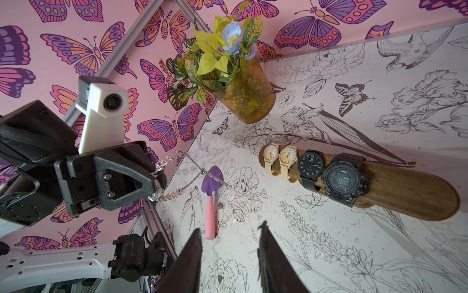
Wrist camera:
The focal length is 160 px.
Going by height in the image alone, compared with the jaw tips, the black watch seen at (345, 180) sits higher.
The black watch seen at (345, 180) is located 0.201 metres from the end effector's fingertips.
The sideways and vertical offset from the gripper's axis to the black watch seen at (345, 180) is 0.155 metres right and 0.053 metres down.
